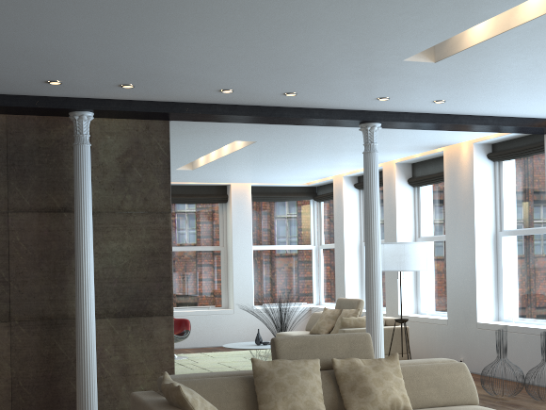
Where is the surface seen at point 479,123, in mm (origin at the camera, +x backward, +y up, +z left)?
(-8960, 845, -2171)

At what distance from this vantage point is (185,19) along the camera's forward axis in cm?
525

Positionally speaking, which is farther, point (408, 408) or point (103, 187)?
point (103, 187)

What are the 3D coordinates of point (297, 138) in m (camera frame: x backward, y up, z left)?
(-10.17, 0.80, -0.29)

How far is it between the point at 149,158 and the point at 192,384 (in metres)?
3.06

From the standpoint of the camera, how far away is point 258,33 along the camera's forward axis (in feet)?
18.4

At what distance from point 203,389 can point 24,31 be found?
2629 mm

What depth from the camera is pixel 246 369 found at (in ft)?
38.2

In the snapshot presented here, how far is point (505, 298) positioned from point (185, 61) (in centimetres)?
628

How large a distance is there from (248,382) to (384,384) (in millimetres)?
961

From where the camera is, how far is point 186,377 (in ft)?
18.8

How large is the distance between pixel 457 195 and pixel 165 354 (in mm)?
5100

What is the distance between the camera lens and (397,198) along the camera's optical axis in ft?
42.4

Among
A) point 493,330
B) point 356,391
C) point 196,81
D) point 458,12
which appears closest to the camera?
point 458,12

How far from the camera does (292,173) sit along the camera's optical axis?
46.1ft

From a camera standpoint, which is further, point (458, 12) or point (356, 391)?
point (356, 391)

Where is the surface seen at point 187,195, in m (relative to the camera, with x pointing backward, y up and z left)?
(-15.45, 0.17, 1.58)

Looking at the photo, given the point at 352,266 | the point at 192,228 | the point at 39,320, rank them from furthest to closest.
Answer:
the point at 192,228
the point at 352,266
the point at 39,320

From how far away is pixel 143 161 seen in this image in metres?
8.07

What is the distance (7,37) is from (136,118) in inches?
99.8

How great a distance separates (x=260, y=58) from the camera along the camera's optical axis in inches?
248

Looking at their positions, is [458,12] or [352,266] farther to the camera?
[352,266]

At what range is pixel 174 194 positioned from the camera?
15.4 m
